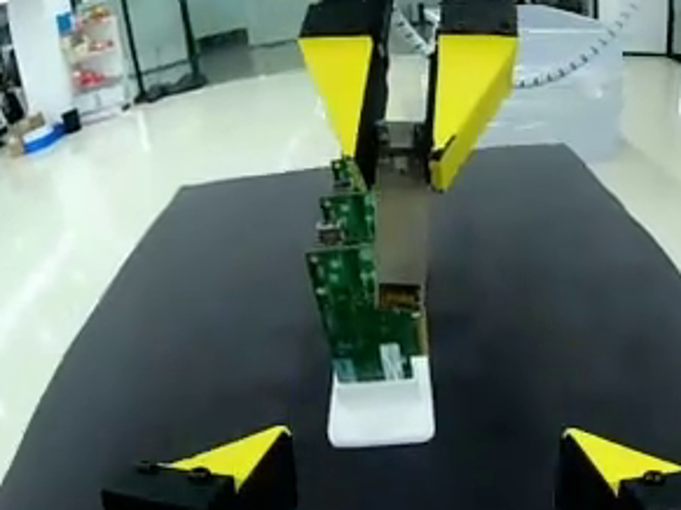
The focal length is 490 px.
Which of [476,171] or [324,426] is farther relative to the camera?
[476,171]

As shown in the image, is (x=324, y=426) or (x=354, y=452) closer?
(x=354, y=452)

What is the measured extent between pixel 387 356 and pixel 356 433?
6.7 centimetres

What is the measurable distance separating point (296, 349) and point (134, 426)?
0.171m

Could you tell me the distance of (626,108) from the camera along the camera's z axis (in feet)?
11.064

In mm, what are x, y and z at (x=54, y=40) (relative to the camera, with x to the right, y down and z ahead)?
(-3685, -2558, 4964)

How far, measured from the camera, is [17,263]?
2686 millimetres

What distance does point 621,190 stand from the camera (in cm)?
224.1

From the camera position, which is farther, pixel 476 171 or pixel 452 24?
pixel 476 171

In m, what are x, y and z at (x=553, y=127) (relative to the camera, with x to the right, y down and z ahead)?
(1.106, -0.685, 2.369)

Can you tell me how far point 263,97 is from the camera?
4.878m

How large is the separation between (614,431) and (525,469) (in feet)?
0.249

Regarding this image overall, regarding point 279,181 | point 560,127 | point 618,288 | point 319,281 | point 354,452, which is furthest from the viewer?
point 560,127

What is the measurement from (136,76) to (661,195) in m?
5.798

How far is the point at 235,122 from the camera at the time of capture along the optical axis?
4.220 metres

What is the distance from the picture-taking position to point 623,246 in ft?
1.650

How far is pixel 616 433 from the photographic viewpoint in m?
0.304

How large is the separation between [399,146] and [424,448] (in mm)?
271

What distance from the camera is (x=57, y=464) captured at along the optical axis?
368 millimetres

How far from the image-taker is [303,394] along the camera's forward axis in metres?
0.406

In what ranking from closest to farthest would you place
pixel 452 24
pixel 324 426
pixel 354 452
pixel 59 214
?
pixel 452 24
pixel 354 452
pixel 324 426
pixel 59 214

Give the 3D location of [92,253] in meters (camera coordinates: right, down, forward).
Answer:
(-1.432, -0.005, 2.569)

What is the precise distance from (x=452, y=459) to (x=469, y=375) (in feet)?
0.282
